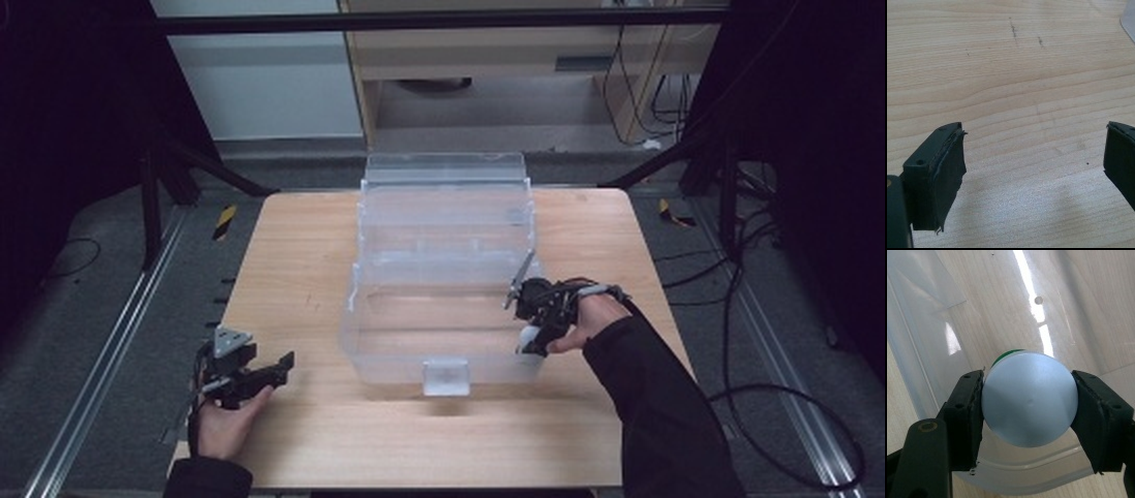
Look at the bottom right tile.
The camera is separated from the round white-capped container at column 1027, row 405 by 8 centimetres.
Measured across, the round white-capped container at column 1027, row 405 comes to 4 centimetres.
